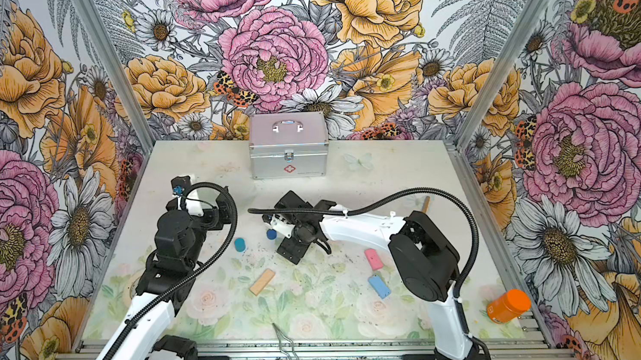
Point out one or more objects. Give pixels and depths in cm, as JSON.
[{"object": "natural wood block", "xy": [259, 284], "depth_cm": 87.6}, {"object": "orange plastic bottle", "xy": [509, 306], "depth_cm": 76.7}, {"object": "blue rectangular block", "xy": [384, 293], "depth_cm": 85.6}, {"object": "silver aluminium case", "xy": [286, 146], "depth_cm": 103.5}]
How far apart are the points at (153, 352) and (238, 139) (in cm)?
78.2
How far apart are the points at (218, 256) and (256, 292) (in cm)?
36.5
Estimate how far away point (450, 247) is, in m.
0.561
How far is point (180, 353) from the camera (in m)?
0.643
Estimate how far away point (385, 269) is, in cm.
92.2
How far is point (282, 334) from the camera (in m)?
0.793
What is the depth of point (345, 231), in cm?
64.8
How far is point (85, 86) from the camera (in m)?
0.882
